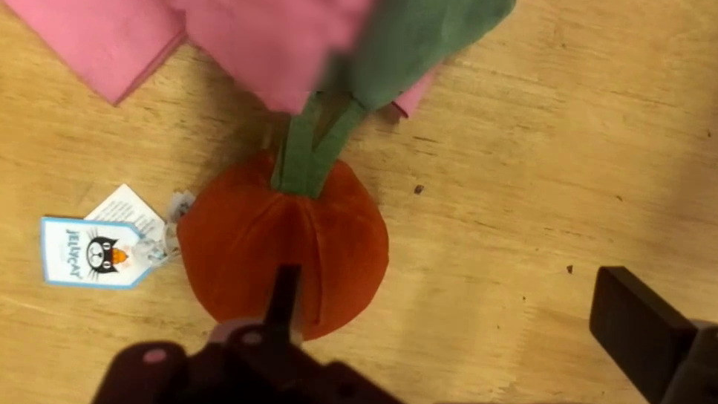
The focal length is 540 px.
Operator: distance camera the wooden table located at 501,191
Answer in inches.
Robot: I'd estimate 10.6 inches.
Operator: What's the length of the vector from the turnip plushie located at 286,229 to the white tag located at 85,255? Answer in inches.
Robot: They're about 4.5 inches apart.
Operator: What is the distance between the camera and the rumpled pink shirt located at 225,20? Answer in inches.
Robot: About 5.8 inches from the camera.
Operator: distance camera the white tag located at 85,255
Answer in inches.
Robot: Estimated at 9.8 inches.
